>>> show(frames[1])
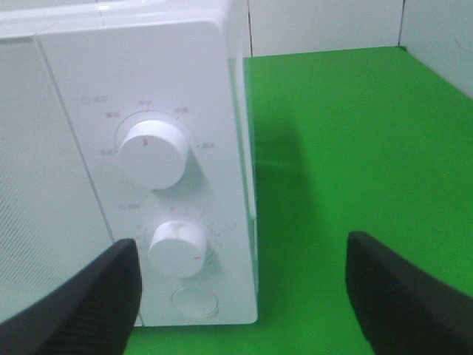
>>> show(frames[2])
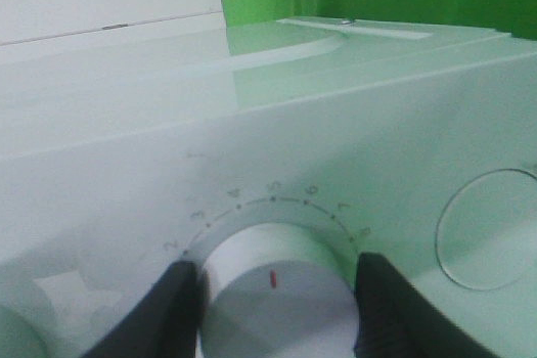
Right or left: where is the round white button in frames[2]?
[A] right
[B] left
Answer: A
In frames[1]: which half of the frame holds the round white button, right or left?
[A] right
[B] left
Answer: B
